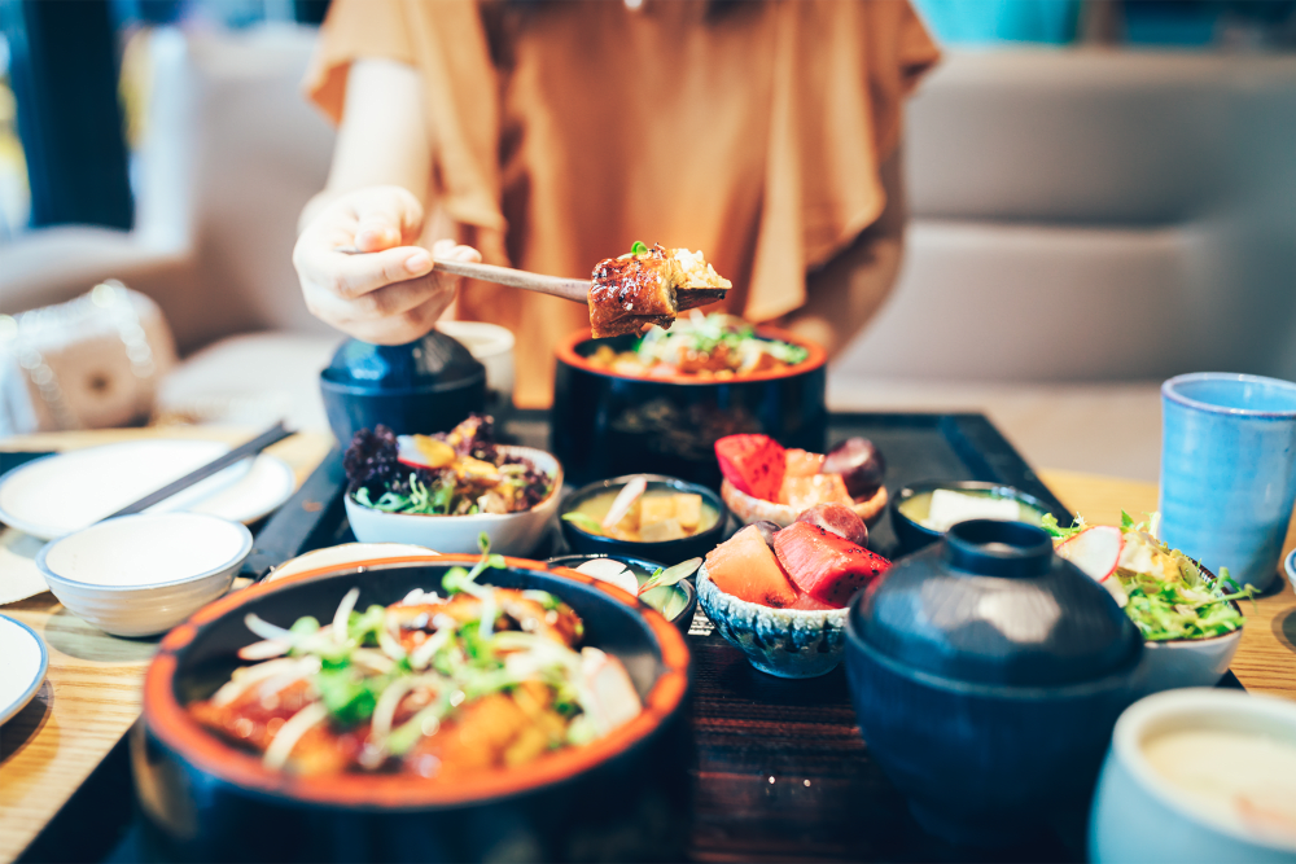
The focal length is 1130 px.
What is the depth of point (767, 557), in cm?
52.9
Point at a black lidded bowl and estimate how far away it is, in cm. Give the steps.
Pixel: (989, 680)
Edges: (984, 520), (994, 843)
Size in pixels = √((994 − 984)² + (843 − 520)²) = 323 px
Physical size ≈ 11.9 cm
Depth = focal length × physical size ÷ size in pixels = 1130 × 11.9 ÷ 323 = 41.6 cm
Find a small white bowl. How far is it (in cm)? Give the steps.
Pixel: (145, 570)
Edges: (47, 583), (249, 549)
Size in pixels = √((249 − 47)² + (583 − 549)²) = 205 px
Physical size ≈ 10.7 cm
Depth = focal length × physical size ÷ size in pixels = 1130 × 10.7 ÷ 205 = 59.0 cm
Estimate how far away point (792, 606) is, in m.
0.521
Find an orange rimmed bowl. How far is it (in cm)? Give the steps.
Pixel: (677, 412)
Edges: (555, 420), (824, 402)
Size in pixels = √((824 − 555)² + (420 − 402)²) = 270 px
Physical size ≈ 17.3 cm
Depth = focal length × physical size ÷ size in pixels = 1130 × 17.3 ÷ 270 = 72.4 cm
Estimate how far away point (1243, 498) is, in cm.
60.8
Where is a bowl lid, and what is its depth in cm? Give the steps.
Pixel: (997, 610)
Edges: (857, 600), (1137, 631)
Size in pixels = √((1137 − 857)² + (631 − 600)²) = 282 px
Physical size ≈ 10.4 cm
Depth = focal length × physical size ÷ size in pixels = 1130 × 10.4 ÷ 282 = 41.7 cm
